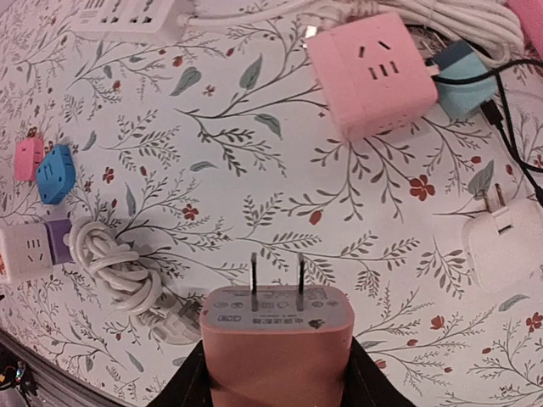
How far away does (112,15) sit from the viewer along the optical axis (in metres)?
0.22

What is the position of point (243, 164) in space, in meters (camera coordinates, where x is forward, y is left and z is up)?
(0.220, 0.023, 0.029)

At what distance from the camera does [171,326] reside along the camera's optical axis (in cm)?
23.3

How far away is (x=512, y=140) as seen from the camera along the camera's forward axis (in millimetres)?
163

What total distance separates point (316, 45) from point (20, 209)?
1.441 ft

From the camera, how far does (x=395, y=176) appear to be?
0.19 meters

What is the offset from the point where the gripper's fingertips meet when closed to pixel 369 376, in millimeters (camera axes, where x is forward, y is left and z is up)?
(-26, -25, 4)

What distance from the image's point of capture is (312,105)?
0.672 feet

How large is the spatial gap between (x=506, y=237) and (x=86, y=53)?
17.93 inches

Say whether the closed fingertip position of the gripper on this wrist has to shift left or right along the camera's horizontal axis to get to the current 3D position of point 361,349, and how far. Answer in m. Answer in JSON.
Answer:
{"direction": "right", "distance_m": 0.027}

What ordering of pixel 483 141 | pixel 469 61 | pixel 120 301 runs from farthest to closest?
1. pixel 120 301
2. pixel 483 141
3. pixel 469 61

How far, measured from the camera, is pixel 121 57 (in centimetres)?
25.3

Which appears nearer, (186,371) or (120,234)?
(186,371)

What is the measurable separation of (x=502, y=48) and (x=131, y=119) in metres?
0.33

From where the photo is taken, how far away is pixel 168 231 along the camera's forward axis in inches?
9.42

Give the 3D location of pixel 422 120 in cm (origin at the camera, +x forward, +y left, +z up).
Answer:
(18.4, -10.8, 5.8)

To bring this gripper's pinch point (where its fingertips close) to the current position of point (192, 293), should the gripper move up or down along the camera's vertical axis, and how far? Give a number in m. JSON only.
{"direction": "down", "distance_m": 0.027}

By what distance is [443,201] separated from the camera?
0.599 ft

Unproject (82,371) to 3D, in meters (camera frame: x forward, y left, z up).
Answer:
(0.291, 0.261, -0.233)

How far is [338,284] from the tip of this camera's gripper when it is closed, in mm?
121

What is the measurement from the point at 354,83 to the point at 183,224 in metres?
0.17

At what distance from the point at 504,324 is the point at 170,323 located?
0.29 meters

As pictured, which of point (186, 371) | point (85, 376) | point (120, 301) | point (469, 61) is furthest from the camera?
point (85, 376)

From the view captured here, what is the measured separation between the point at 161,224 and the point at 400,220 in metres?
0.19

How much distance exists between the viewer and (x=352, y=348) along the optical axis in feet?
0.27

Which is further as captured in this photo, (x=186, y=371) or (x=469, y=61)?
(x=469, y=61)

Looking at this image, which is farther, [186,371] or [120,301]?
[120,301]
